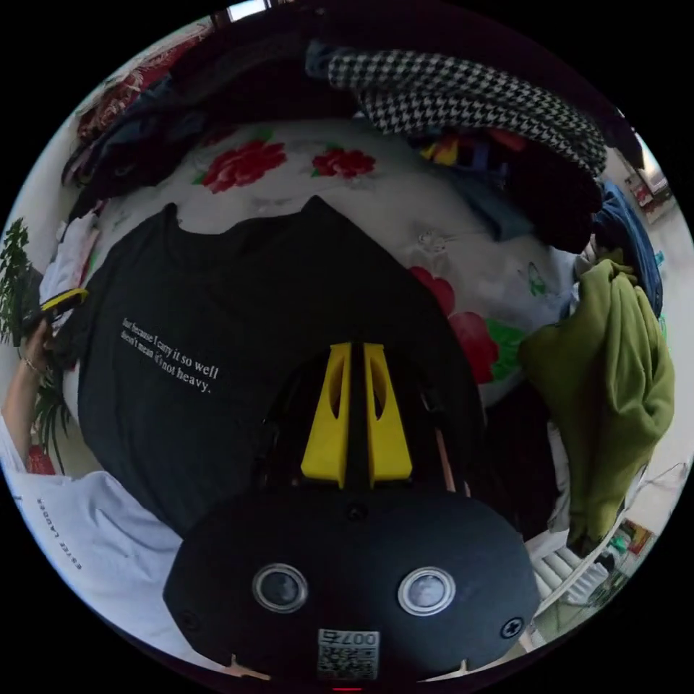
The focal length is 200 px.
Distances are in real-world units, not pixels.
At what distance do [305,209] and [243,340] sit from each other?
0.496 ft

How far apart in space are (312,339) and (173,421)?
7.68 inches

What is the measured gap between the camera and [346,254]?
0.609 feet

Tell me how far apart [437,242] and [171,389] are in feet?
1.154

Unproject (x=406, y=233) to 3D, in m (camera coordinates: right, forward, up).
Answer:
(0.066, 0.201, 0.135)

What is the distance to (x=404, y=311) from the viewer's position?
18.4cm

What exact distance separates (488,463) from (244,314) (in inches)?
11.70

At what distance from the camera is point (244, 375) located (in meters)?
0.181

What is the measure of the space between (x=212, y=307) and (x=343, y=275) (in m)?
0.142

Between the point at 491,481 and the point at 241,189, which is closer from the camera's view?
the point at 491,481

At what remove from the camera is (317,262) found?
7.29 inches

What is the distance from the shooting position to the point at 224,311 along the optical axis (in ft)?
0.608

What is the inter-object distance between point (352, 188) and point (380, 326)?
7.30 inches

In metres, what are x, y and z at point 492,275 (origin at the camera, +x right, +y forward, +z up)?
(0.174, 0.198, 0.093)

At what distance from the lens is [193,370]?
0.182 m

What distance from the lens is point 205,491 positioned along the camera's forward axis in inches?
6.73

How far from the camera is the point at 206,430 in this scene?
0.178m

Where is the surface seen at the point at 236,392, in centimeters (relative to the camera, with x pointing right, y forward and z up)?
(-11.0, 18.1, -3.8)

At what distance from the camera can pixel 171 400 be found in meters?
0.179
